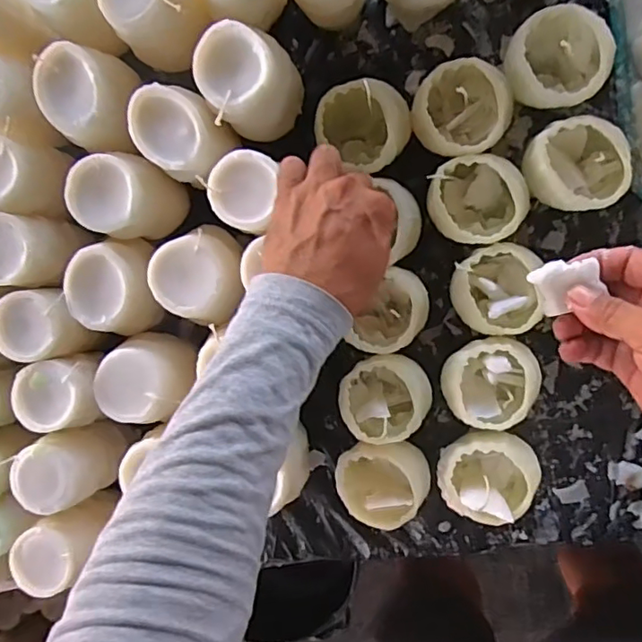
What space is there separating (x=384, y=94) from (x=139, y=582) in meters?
0.370

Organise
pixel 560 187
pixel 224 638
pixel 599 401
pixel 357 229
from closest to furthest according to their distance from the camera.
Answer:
pixel 224 638
pixel 357 229
pixel 560 187
pixel 599 401

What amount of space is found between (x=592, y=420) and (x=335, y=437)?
231 mm

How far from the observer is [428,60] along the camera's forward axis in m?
0.493

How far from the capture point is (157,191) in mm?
461

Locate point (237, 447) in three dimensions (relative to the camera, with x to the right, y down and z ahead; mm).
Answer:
(-46, 69, 304)

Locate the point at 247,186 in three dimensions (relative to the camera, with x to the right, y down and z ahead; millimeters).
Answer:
(-55, -102, 424)

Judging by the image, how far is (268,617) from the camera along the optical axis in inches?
34.97

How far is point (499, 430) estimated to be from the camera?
1.477 feet

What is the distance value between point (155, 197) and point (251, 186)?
3.56 inches

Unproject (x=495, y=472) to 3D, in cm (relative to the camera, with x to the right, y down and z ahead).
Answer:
(14.3, 12.4, 46.0)

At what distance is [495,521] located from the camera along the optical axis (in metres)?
0.440

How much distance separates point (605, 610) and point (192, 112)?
25.31 inches

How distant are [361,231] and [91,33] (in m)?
0.296

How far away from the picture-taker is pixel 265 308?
13.22 inches

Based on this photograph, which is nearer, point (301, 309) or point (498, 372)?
point (301, 309)

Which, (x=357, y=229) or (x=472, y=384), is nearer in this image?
(x=357, y=229)

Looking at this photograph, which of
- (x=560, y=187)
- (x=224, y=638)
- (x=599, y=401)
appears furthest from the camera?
(x=599, y=401)

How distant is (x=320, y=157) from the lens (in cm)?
39.1

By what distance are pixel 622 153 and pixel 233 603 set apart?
407 millimetres

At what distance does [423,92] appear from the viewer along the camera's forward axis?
0.434 meters

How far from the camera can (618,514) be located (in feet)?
1.616

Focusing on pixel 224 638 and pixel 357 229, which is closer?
pixel 224 638
